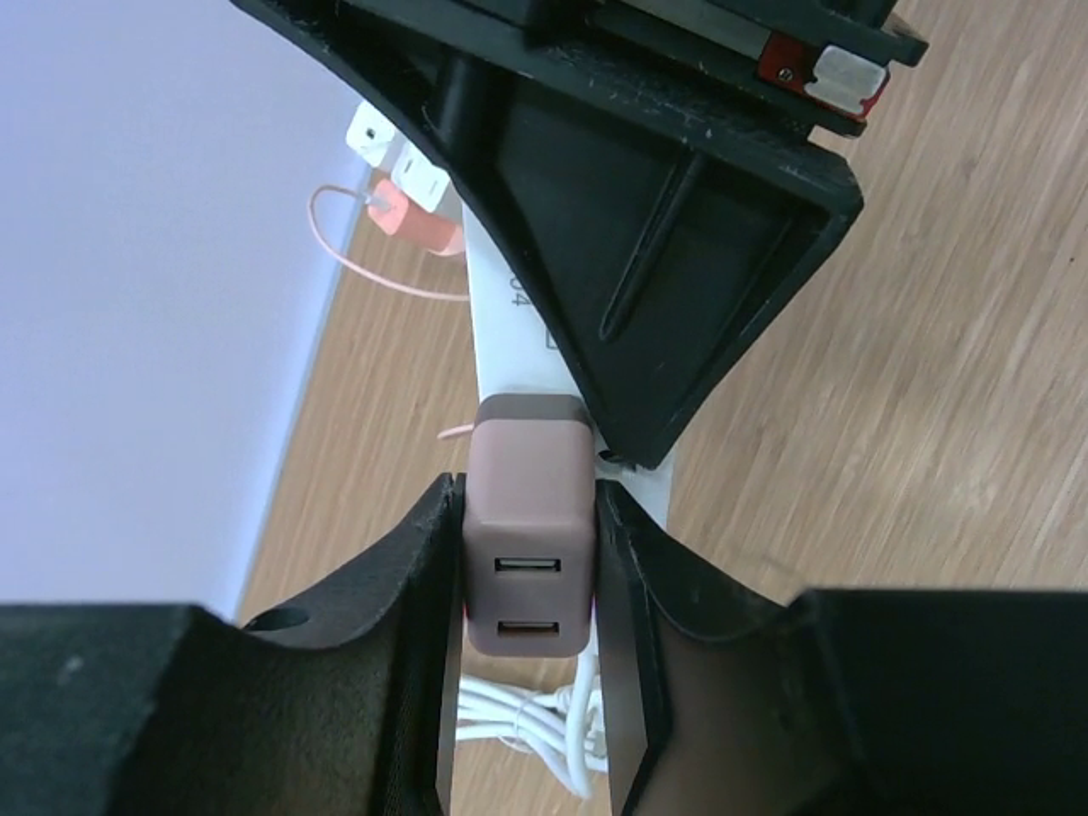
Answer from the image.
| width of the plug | 2.4 centimetres |
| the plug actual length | 5.4 centimetres |
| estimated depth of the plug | 12.2 centimetres |
